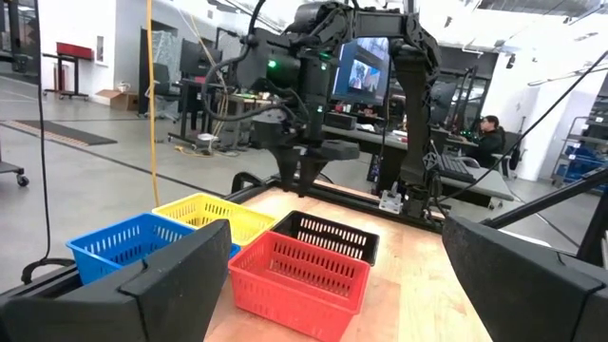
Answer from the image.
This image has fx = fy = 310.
Depth estimate for the point at (140, 85), please.
5.09 m.

Need depth of the point at (131, 85) from the camera.
5.07 m.

Can you tell how far the point at (200, 172) is from the camera?
3.18 m.

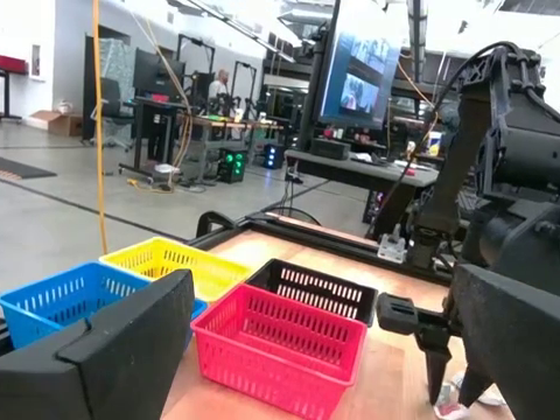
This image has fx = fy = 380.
Depth estimate for the point at (223, 25), please.
4.64 m.

Need depth of the point at (333, 147) from the camera.
1.22 m.

Can you tell how far the point at (481, 391) is from the camera?
0.36 m.

